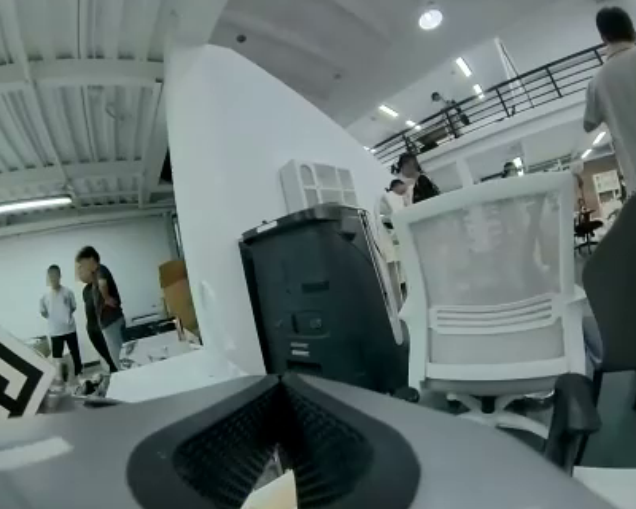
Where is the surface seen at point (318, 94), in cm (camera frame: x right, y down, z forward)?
(13.2, -452.0, 609.8)

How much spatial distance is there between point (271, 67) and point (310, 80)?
1.208m

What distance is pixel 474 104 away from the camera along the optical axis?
4.586 meters

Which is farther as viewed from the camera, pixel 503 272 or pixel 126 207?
pixel 126 207

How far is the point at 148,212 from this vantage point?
3.674 meters

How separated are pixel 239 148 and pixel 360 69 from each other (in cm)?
513.9

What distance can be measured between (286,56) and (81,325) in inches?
274.30

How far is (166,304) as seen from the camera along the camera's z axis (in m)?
2.049

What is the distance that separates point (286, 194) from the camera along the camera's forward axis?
8.337 ft

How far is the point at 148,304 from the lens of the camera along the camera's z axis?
342.2 centimetres

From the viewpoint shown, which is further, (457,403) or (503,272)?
(457,403)

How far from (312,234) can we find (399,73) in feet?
19.986

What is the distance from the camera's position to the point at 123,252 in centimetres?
328.7

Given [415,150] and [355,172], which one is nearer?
[355,172]

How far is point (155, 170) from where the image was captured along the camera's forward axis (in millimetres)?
2605

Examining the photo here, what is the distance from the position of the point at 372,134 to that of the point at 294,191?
5.194m

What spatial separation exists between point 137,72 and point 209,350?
6.639 ft

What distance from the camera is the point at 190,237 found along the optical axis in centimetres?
106.6

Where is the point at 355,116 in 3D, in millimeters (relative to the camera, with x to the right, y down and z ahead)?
(1072, -3655, 5942)

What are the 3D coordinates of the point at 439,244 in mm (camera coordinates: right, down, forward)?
(308, -26, 586)

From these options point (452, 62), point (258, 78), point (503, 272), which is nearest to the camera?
point (503, 272)

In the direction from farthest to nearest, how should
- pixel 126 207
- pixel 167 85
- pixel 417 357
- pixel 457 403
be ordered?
pixel 126 207 → pixel 167 85 → pixel 457 403 → pixel 417 357

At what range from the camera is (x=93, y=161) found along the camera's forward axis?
2.142 meters
